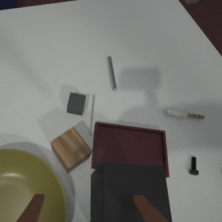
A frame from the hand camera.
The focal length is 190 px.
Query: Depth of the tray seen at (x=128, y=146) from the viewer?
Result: 11.3 in
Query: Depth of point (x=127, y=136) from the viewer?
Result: 11.5 in
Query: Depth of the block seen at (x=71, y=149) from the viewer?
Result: 8.8 in
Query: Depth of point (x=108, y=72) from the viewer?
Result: 13.5 in
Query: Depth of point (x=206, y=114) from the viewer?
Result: 13.7 in
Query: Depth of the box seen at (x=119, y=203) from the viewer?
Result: 6.8 in
